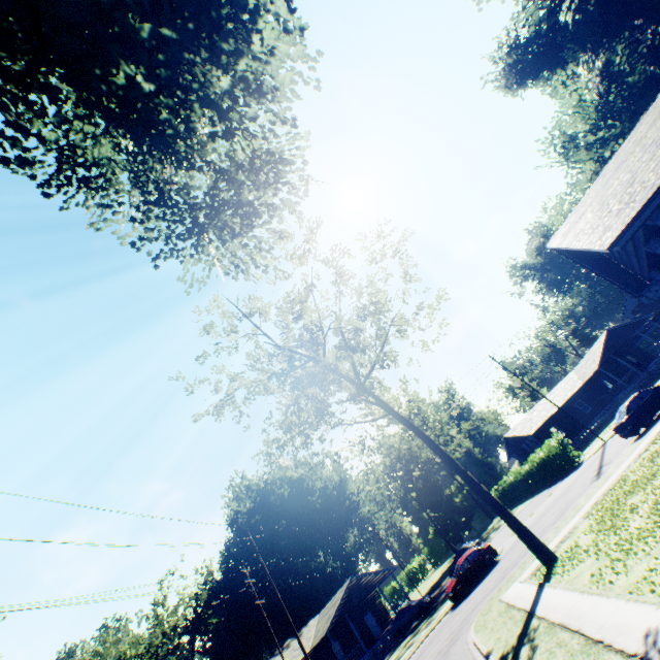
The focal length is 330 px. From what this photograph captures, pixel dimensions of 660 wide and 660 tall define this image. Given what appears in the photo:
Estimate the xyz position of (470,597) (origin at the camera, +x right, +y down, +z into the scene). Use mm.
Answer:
(9198, 17486, 21562)

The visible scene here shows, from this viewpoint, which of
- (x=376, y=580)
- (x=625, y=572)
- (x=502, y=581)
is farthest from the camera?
(x=376, y=580)

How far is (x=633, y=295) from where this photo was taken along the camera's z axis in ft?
40.4

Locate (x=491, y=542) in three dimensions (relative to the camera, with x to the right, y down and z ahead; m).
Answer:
(17.06, 22.51, 34.88)

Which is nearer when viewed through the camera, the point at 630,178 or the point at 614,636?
the point at 630,178

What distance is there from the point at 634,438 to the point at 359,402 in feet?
55.7

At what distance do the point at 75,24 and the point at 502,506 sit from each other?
25127 mm

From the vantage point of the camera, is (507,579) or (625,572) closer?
(625,572)

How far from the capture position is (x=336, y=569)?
5294cm

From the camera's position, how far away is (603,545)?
37.3 feet

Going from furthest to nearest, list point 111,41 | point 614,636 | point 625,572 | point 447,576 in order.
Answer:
1. point 447,576
2. point 111,41
3. point 625,572
4. point 614,636

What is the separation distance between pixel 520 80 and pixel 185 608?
69.2 meters

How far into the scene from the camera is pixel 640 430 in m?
21.3

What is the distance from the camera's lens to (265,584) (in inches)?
1897

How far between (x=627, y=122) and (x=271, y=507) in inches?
2408

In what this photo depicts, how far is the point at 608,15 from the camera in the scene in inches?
584

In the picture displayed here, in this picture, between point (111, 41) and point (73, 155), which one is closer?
point (111, 41)

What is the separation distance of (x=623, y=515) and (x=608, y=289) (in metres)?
86.6

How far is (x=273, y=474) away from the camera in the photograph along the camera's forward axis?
60906mm

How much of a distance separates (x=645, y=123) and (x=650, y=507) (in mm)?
11637

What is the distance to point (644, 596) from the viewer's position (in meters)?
7.31

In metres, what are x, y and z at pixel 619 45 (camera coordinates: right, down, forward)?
(13.72, -13.47, 15.65)

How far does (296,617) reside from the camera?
49062 millimetres
